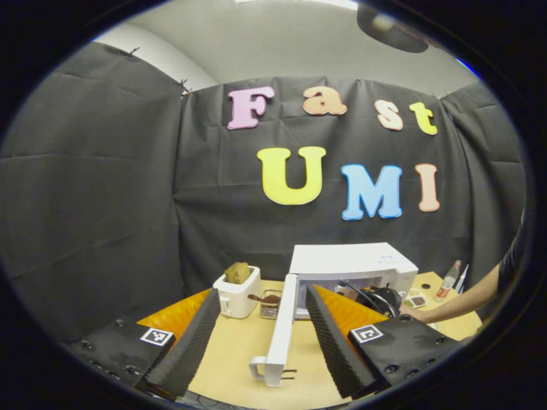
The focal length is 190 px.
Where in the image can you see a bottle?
[449,281]

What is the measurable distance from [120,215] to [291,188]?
32.06 inches

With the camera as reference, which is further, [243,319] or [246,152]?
[246,152]

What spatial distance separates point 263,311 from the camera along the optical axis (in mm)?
559

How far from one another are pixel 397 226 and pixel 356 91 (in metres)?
0.938

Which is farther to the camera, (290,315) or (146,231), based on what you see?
(146,231)

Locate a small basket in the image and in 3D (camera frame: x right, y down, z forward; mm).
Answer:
(269, 308), at (-7, 417, 551)

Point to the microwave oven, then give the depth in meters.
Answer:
(352, 267), 0.496 meters

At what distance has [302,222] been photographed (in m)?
0.881

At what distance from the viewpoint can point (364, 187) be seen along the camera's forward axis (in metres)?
0.850

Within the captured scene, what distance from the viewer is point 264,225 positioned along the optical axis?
88.6 centimetres

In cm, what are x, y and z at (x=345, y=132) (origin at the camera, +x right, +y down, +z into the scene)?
(39.0, -44.0, 84.8)

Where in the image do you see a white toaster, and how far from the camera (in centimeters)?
[239,293], 52.1 centimeters

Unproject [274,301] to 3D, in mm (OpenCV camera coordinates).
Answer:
(10, 381, 553)

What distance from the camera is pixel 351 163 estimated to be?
86.3 cm

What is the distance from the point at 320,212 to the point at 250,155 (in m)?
0.478

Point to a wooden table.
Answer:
(239,347)

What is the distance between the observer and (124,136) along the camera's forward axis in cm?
55.0

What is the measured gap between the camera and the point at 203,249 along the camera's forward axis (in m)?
0.902

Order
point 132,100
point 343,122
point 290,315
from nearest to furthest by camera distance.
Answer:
point 290,315 → point 132,100 → point 343,122

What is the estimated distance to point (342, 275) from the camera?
47.4cm

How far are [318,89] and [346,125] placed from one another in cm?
32.7
